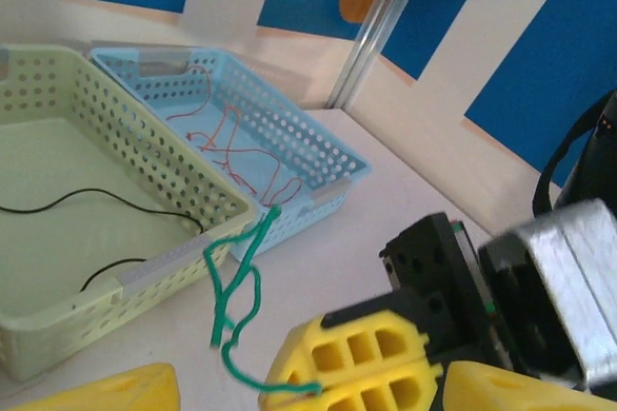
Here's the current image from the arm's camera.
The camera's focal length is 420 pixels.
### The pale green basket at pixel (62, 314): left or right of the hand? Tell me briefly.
Going by the photo, left.

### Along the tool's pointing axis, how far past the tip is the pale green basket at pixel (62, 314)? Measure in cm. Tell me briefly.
Approx. 11.6 centimetres.

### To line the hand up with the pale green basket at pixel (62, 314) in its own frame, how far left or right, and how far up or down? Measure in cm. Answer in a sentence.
It's 13.8 centimetres to the left and 7.0 centimetres down in the gripper's frame.

